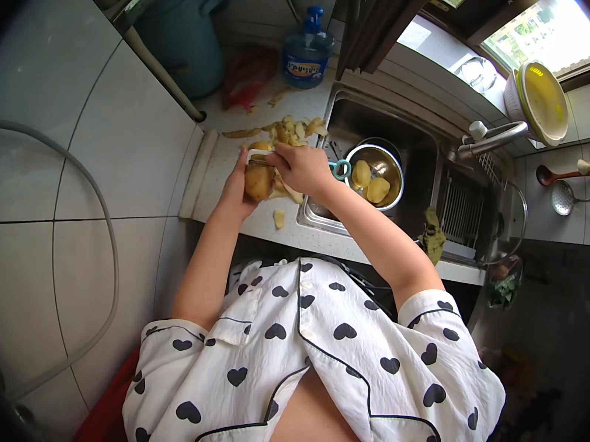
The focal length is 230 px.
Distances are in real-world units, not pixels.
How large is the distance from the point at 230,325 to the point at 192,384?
0.298 feet

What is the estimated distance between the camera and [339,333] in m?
0.22

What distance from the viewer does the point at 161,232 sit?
1.394ft

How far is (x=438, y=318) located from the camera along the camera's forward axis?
8.08 inches

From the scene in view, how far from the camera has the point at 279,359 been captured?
19.3 cm

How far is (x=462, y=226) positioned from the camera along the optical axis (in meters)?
0.72

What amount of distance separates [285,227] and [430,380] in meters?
0.46

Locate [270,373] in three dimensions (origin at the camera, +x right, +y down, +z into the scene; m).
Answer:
(-0.022, 0.141, 0.173)

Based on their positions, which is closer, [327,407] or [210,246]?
[327,407]

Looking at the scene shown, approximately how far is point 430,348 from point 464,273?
1.973 ft

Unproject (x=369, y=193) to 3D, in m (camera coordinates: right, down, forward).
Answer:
(0.245, -0.091, 0.712)

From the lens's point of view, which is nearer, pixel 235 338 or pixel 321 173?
pixel 235 338

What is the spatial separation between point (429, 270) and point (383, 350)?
142 mm

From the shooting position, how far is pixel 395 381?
0.516ft

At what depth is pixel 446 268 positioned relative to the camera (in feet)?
1.92

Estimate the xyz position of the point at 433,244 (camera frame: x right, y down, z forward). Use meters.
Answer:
(0.415, 0.072, 0.586)

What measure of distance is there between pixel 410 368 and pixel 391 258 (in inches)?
6.55

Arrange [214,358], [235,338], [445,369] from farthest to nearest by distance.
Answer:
1. [235,338]
2. [214,358]
3. [445,369]

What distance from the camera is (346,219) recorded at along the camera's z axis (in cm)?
33.8

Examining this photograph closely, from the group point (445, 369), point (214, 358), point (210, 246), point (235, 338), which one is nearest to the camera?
point (445, 369)

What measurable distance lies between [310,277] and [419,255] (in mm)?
165

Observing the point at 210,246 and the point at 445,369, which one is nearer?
the point at 445,369

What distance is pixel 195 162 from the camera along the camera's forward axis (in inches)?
19.20
